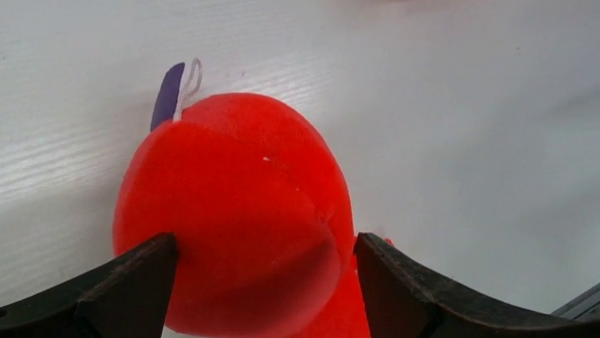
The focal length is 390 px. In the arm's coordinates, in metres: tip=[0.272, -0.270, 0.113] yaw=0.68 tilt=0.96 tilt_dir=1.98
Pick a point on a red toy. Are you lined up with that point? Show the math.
Red toy: at (239, 177)
Where the gripper would land, going straight down: (265, 240)
Offset right in the picture ≈ -0.012 m
Offset up in the picture ≈ 0.023 m
Picture right, in the arm's axes = (cos(yaw), sin(yaw)) = (cos(0.68), sin(0.68)) = (0.778, 0.629)
Picture up, in the arm's axes = (-sin(yaw), cos(yaw)) = (-0.629, 0.778)
Move = offset right · picture right + offset up · picture up = -0.012 · (0.778, 0.629) + 0.023 · (-0.629, 0.778) = (-0.024, 0.010) m
Goal = tip + move = (0.272, -0.270) + (-0.024, 0.010) = (0.248, -0.260) m
Distance to move = √((-0.024)² + 0.010²) = 0.026 m
Lined up (within 0.02 m)? 0.026 ≥ 0.02, so no
